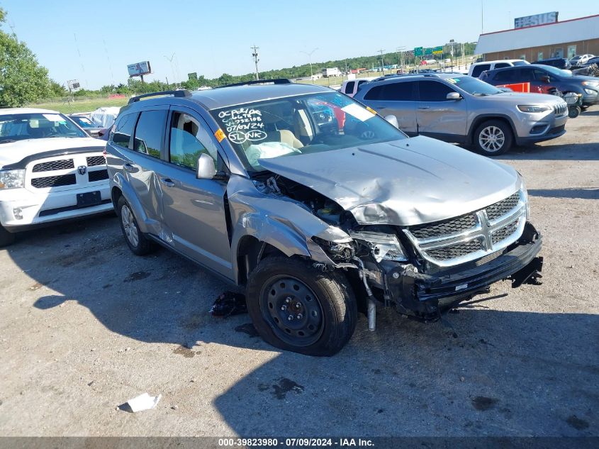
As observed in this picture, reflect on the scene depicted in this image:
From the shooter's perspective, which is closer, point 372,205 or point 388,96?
point 372,205

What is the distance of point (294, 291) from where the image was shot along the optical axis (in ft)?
11.4

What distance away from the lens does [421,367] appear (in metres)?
3.37

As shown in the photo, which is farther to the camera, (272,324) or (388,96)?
(388,96)

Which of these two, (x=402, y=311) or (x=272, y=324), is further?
(x=272, y=324)

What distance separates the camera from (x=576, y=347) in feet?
11.2

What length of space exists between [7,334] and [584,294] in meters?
5.24

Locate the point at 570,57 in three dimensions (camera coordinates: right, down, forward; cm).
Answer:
(2866, -1770, 5134)

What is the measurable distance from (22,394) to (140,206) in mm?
2440

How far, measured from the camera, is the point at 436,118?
11203mm

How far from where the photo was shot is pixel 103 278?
573 cm

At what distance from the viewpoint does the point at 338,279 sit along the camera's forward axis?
129 inches

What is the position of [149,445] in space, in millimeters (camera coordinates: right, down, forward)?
(-906, 1334, 2926)

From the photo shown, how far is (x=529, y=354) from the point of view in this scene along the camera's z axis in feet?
11.1

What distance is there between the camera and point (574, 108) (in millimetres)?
14180

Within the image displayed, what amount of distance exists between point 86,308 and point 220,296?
148 centimetres

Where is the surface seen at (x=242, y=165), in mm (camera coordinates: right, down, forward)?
(-456, -473, 3898)

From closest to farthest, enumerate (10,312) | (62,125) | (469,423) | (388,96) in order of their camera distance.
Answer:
(469,423) < (10,312) < (62,125) < (388,96)

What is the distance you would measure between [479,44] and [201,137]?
5996cm

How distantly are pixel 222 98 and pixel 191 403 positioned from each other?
2.66 meters

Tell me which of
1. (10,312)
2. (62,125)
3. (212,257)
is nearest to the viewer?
(212,257)

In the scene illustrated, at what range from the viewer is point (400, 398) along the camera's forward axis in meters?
3.08

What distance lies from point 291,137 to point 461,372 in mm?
2337
